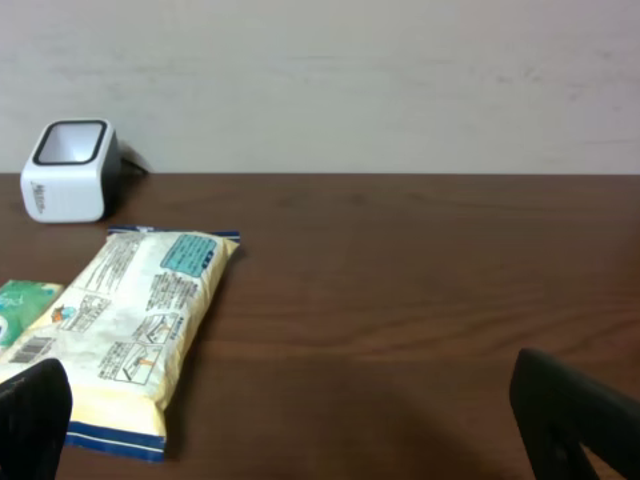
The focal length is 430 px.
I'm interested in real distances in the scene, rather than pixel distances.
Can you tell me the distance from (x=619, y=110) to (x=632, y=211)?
0.147 m

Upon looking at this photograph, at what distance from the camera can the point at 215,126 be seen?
568 millimetres

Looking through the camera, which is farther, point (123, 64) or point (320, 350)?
point (123, 64)

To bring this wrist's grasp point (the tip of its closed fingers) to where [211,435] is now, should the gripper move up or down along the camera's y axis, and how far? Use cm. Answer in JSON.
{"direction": "down", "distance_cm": 8.5}

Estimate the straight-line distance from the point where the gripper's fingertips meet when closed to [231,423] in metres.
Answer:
0.196

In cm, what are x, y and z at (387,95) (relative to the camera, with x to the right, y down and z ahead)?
(8.5, -18.6, 56.4)

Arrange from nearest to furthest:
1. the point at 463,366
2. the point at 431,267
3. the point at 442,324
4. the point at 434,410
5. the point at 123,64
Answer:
1. the point at 434,410
2. the point at 463,366
3. the point at 442,324
4. the point at 431,267
5. the point at 123,64

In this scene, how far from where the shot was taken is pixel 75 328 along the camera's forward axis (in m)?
0.279

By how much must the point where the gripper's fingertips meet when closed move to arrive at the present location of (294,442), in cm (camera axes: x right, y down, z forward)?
(-0.7, 8.6, 16.4)

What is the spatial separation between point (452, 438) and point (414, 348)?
74 millimetres

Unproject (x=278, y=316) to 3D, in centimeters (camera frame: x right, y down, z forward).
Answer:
(-3.5, 6.3, 35.4)

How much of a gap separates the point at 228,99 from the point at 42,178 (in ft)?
0.794

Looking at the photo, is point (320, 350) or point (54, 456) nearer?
point (54, 456)

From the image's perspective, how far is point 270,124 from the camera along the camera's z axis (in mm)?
572

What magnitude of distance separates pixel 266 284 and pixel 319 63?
0.302 m

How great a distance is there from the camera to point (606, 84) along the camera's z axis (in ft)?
1.891

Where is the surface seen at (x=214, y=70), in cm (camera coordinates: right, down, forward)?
(-13.4, -21.4, 53.2)

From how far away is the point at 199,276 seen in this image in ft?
1.100

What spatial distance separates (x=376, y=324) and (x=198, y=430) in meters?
0.158

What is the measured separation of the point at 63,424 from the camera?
86 millimetres

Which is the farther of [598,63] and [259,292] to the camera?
[598,63]

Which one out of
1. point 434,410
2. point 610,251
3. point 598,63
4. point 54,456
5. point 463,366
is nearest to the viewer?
point 54,456

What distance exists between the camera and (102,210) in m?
0.465

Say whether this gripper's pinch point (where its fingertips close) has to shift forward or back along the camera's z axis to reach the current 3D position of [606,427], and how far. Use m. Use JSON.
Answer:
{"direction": "back", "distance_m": 0.022}

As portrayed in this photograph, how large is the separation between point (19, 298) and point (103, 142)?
9.22 inches

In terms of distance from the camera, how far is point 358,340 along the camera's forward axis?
0.334 m

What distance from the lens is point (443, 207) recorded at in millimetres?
535
